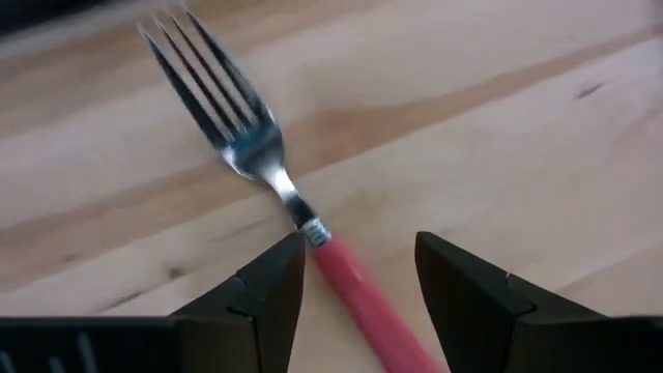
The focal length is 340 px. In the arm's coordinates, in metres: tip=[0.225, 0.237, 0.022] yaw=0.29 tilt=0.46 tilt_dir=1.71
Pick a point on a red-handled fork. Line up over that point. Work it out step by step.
Red-handled fork: pixel (352, 285)
Where the gripper would land: (352, 242)
Gap right in the image ≈ -0.001 m
Gap up in the image ≈ -0.016 m
Image right, in the arm's axes = (cos(yaw), sin(yaw)) = (cos(0.29), sin(0.29)) = (0.958, 0.286)
Image up, in the arm's axes = (-sin(yaw), cos(yaw)) = (-0.286, 0.958)
Move = gap right * image right + gap up * image up = -0.001 * (0.958, 0.286) + (-0.016) * (-0.286, 0.958) = (0.004, -0.016) m
New position = tip + move = (0.225, 0.237) + (0.004, -0.016) = (0.229, 0.221) m
Distance to move = sqrt(0.004^2 + (-0.016)^2) = 0.016 m
Already lined up (within 0.02 m)? 0.016 < 0.02, so yes
